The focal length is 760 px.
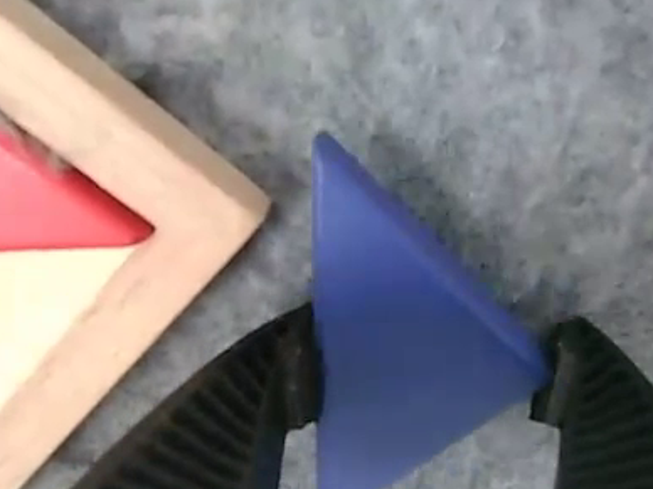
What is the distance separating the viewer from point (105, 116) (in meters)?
0.11

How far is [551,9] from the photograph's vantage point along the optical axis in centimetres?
10.5

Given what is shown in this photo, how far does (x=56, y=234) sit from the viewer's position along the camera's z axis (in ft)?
0.38

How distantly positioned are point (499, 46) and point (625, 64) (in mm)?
19

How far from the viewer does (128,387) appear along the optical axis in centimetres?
13.8

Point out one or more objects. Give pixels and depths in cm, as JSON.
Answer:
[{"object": "dark blue triangle", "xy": [374, 316], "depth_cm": 11.6}, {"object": "bench", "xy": [611, 113], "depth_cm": 11.0}, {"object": "wooden tray", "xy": [108, 130], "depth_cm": 11.1}]

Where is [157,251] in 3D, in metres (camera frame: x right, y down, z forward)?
(-0.026, 0.001, 0.119)

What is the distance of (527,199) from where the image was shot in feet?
0.38

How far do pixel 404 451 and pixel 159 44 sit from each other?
77 millimetres

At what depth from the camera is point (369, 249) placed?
4.36 inches

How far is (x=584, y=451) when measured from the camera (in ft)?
0.32

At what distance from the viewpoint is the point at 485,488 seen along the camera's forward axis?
0.14 metres

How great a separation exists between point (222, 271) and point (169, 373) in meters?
0.02

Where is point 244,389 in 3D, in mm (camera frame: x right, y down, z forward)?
(-11, 20, 110)

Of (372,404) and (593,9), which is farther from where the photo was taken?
(372,404)

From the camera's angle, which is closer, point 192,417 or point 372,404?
point 192,417
